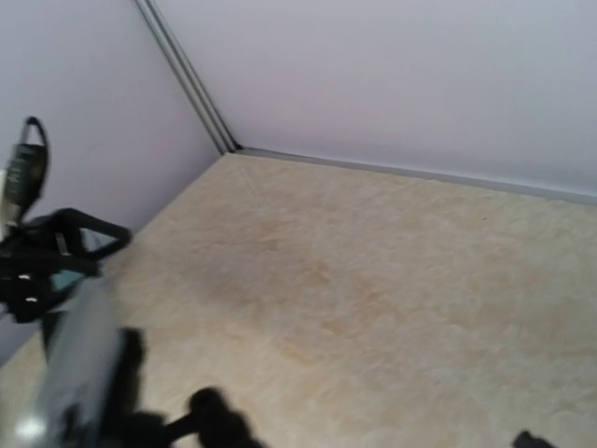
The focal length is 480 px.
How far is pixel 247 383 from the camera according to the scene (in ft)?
1.748

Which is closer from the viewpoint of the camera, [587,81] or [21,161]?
[21,161]

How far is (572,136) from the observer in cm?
51.1

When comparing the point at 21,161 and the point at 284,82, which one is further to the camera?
the point at 284,82

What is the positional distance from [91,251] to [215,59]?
534 mm

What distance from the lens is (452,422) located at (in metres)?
0.403

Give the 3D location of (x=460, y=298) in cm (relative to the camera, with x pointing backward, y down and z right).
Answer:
(-50.3, 8.1, 18.3)

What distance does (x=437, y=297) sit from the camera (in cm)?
51.7

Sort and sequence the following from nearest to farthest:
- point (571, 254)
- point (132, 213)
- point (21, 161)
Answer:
point (21, 161) < point (571, 254) < point (132, 213)

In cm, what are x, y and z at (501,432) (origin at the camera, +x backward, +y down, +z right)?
(-37.6, 18.2, 18.1)

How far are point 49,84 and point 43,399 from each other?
799 mm

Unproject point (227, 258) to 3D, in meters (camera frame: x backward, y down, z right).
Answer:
(-0.732, 0.052, -0.104)

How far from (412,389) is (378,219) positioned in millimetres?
271

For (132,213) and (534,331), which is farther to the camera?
(132,213)

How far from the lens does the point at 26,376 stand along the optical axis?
707mm

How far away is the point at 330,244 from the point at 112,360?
0.486 meters

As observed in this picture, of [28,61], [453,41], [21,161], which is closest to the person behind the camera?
[21,161]

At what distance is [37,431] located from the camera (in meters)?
0.132

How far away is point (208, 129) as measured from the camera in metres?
1.033

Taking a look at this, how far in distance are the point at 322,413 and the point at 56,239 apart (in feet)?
1.068

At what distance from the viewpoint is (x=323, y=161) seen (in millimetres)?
860

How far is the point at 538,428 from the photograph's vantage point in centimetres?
36.4

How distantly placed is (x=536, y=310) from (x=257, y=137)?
2.232 ft
